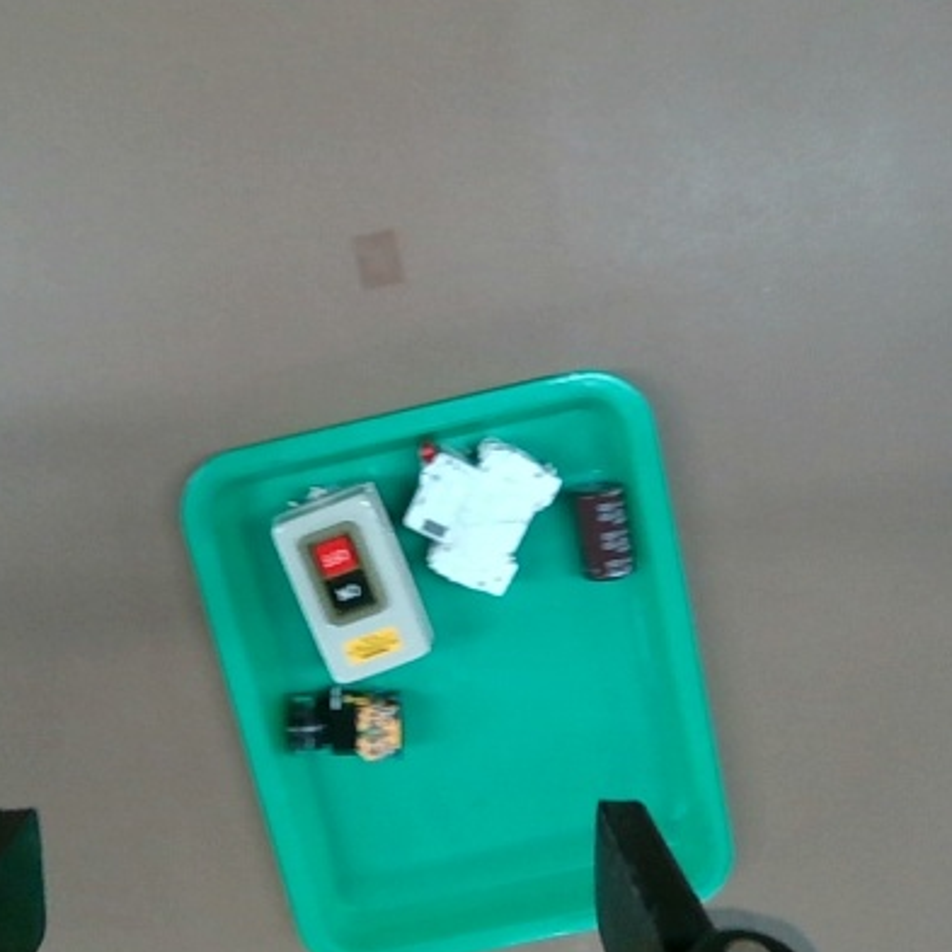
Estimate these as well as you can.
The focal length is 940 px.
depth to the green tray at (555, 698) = 56.3 cm
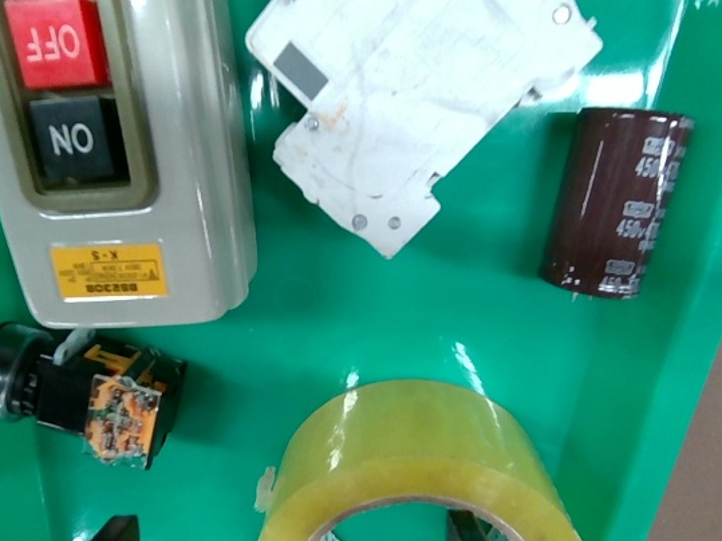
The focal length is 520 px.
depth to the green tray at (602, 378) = 18.1 cm
